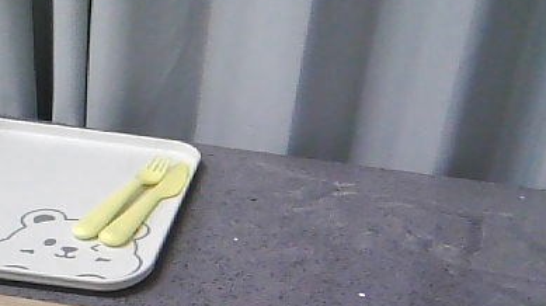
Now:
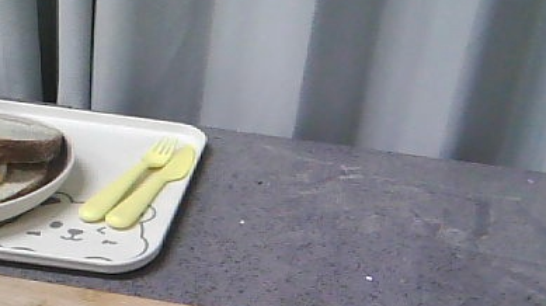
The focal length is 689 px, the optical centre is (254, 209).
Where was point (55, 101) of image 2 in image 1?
[50, 119]
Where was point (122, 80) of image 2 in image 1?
[118, 97]
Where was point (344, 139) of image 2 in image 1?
[338, 155]
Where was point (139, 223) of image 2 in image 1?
[133, 241]
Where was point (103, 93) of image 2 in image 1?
[98, 110]
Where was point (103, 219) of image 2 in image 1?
[96, 237]
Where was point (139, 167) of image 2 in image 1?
[133, 184]
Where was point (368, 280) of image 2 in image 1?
[361, 296]
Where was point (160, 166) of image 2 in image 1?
[154, 183]
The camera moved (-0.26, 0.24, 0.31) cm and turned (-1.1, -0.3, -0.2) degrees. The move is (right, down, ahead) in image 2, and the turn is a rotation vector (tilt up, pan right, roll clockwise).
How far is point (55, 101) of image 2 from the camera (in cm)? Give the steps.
Same point in image 1: (50, 119)
Lens distortion: small
With the camera's turn undone = (50, 119) rotated by (1.1, 0.3, 0.2) degrees = (54, 105)
Parallax in y = 105 - 101 = 4 px, too small to triangulate
Depth ≈ 78.2 cm
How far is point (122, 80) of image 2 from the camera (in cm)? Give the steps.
Same point in image 1: (118, 97)
Lens distortion: small
With the camera's turn undone = (118, 97) rotated by (1.1, 0.3, 0.2) degrees = (122, 83)
Parallax in y = 83 - 80 = 3 px, too small to triangulate
Depth ≈ 74.8 cm
